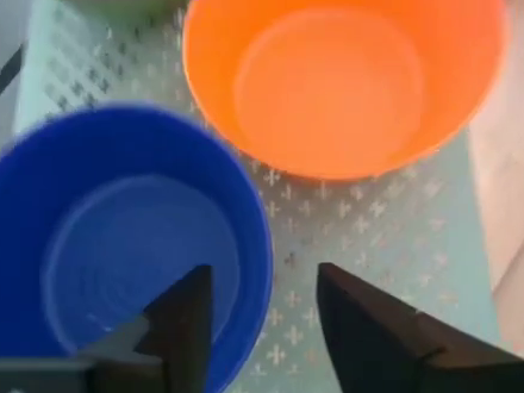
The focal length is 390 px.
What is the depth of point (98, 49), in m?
0.225
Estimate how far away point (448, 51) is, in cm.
16.7
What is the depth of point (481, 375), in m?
0.045
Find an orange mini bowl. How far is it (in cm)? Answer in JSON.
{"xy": [340, 82], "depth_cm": 19.0}
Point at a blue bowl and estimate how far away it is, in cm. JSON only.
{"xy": [117, 201], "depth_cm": 17.7}
